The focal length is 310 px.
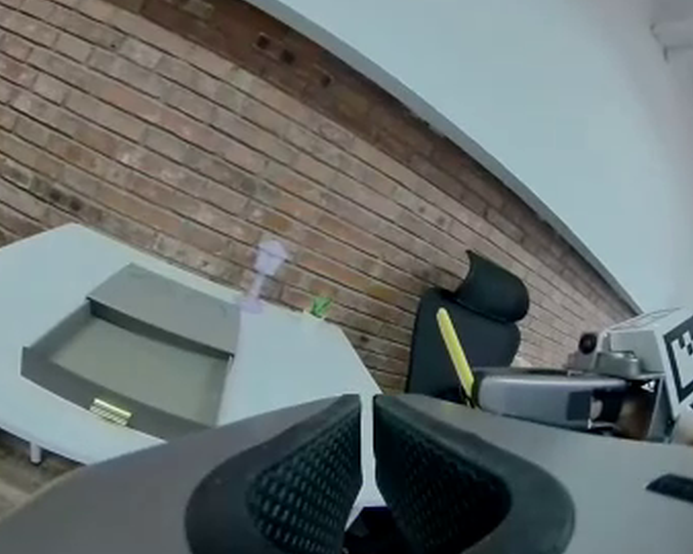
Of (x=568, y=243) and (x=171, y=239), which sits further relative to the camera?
(x=568, y=243)

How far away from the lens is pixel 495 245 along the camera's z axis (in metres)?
1.081

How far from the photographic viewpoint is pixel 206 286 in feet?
2.481

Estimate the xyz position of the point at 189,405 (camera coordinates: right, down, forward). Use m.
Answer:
(-0.194, 0.162, 0.355)

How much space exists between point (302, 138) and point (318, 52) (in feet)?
0.791

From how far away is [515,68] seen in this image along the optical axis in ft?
2.430

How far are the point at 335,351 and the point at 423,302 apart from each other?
25.9cm

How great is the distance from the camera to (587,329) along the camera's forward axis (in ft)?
5.033

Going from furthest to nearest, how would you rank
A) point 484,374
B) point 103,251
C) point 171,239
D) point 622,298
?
point 622,298 > point 171,239 > point 103,251 > point 484,374

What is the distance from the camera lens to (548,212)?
97.6 cm

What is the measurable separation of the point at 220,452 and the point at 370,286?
35.31 inches

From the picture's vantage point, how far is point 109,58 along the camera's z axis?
0.541 m

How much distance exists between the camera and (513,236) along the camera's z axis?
43.28 inches

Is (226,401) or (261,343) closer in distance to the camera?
(226,401)

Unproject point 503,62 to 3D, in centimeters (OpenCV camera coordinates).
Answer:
(46.2, -62.8, 72.2)

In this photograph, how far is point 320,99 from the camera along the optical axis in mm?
740

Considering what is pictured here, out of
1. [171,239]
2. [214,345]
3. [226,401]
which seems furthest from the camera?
[171,239]

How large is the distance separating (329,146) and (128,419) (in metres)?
0.738

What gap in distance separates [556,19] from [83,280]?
1529mm

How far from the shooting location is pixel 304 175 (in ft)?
2.599

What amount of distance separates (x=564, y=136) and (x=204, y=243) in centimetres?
121.9

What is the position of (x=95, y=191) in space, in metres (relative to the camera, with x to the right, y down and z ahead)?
(-0.628, -0.198, 0.636)
